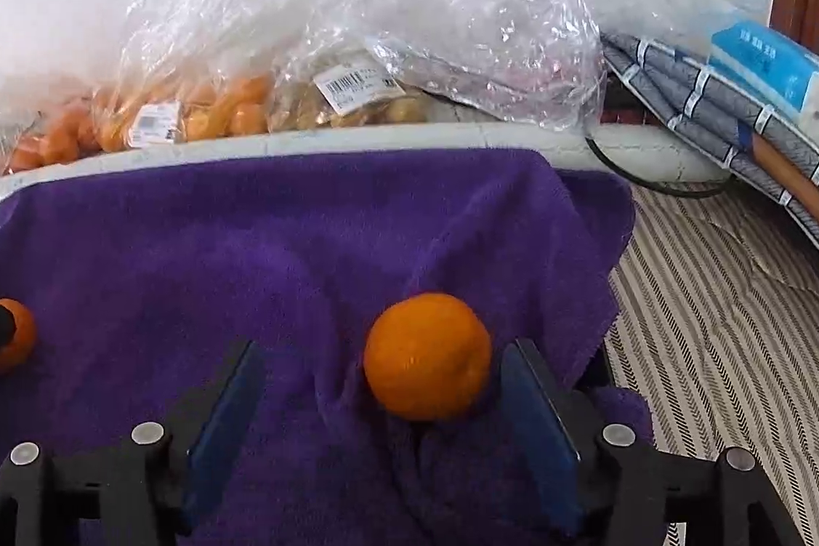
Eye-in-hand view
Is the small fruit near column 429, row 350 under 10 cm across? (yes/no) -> Yes
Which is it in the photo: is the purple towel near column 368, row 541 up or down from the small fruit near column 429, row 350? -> down
